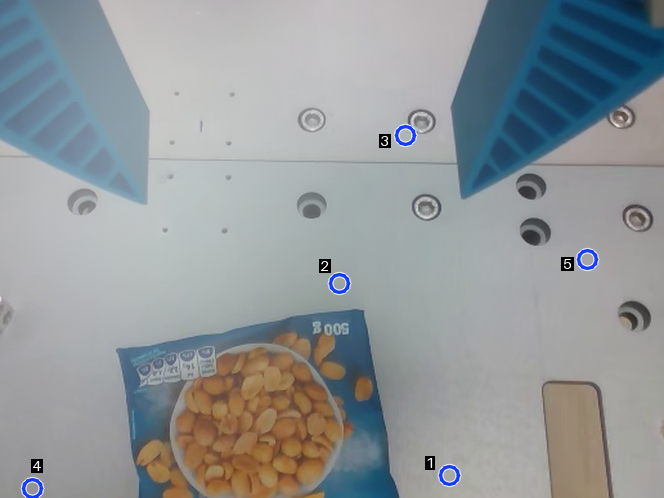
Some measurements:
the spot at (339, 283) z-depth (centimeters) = 39.1
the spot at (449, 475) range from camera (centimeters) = 35.5
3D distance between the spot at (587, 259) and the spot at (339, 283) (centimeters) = 12.5
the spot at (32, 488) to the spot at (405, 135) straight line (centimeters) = 25.5
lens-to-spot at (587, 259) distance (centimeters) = 39.7
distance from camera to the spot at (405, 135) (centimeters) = 42.6
